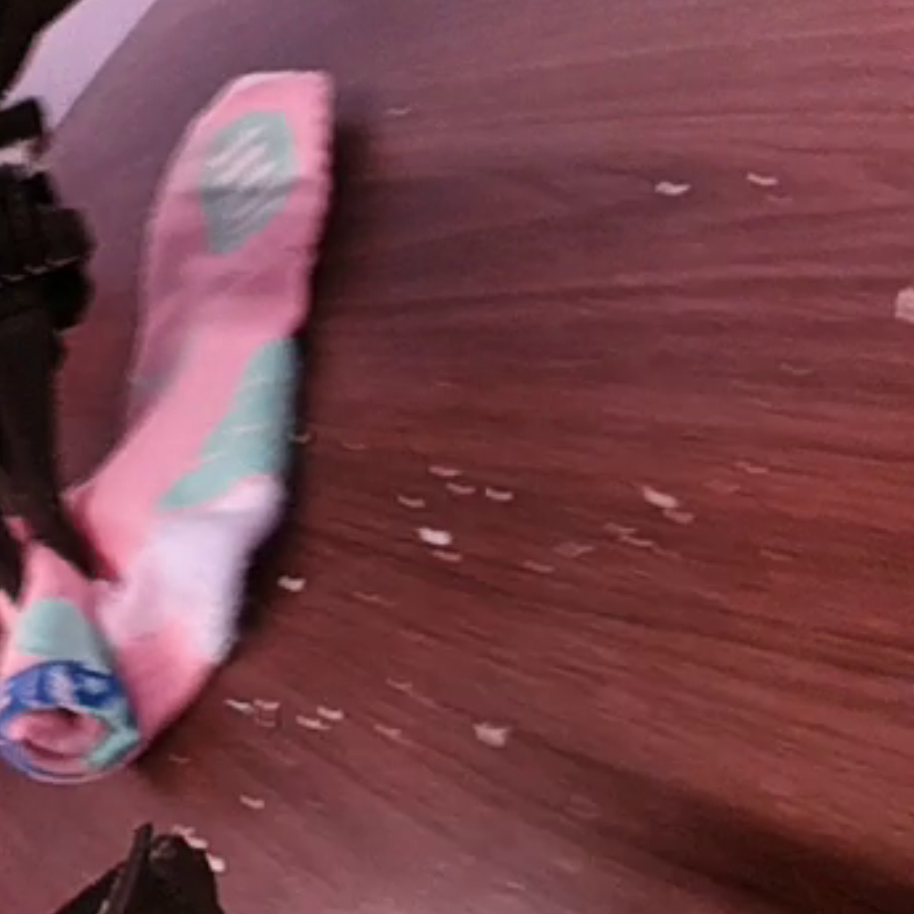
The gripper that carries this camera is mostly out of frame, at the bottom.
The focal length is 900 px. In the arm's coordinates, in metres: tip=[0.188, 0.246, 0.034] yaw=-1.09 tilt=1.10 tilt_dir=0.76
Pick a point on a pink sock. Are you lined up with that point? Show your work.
Pink sock: at (104, 661)
Going straight down, the gripper lands at: (694, 908)
Error right in the picture ≈ -0.134 m
Error up in the picture ≈ 0.053 m
Picture right, in the arm's axes = (cos(yaw), sin(yaw)) = (cos(-1.09), sin(-1.09)) = (0.462, -0.887)
Picture up, in the arm's axes = (-sin(yaw), cos(yaw)) = (0.887, 0.462)
Move = error right * picture right + error up * picture up = -0.134 * (0.462, -0.887) + 0.053 * (0.887, 0.462) = (-0.015, 0.143) m
New position = tip + move = (0.188, 0.246) + (-0.015, 0.143) = (0.173, 0.389) m
Distance to move = sqrt((-0.015)^2 + 0.143^2) = 0.144 m
Lined up (within 0.02 m)? 0.144 >= 0.02, so no
